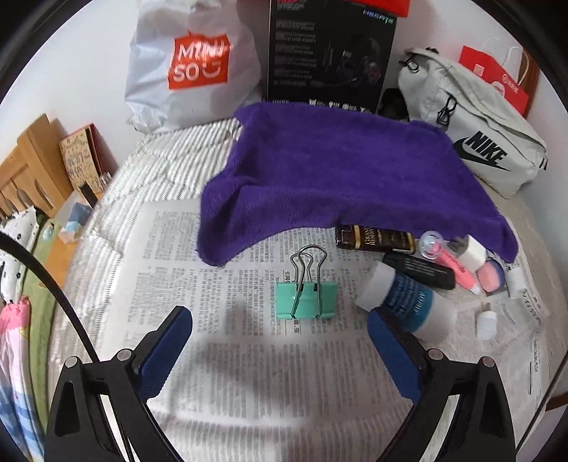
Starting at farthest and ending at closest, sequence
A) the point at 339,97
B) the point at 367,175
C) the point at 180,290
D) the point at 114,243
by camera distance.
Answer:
the point at 339,97 > the point at 367,175 > the point at 114,243 > the point at 180,290

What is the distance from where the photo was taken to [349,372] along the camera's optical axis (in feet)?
0.405

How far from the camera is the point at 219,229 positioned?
15.4 cm

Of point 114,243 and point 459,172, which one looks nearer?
point 114,243

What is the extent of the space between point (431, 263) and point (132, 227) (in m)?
0.292

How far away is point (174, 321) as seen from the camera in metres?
0.091

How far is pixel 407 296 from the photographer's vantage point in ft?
0.399

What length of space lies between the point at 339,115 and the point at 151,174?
279mm

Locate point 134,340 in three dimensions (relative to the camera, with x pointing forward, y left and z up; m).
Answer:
(0.125, 0.109, -0.070)

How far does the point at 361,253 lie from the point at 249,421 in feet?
0.511

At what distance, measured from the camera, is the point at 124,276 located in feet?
0.506

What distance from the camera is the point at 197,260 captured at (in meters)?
0.167

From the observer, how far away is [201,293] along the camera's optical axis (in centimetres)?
15.3

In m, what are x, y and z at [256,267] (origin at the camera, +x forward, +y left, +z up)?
(0.168, 0.018, -0.016)

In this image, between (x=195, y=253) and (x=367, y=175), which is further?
(x=367, y=175)

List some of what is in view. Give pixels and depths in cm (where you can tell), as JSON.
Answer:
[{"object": "blue label", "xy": [404, 300], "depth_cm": 12.2}, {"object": "green binder clip", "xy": [307, 300], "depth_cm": 14.2}, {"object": "Miniso bag", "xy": [191, 68]}, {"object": "black headset box", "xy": [330, 53]}, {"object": "purple towel", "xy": [337, 177], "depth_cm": 22.5}, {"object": "black marker", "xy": [419, 267], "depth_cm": 15.9}]

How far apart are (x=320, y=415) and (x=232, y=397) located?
0.187 feet

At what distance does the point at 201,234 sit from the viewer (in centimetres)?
14.5
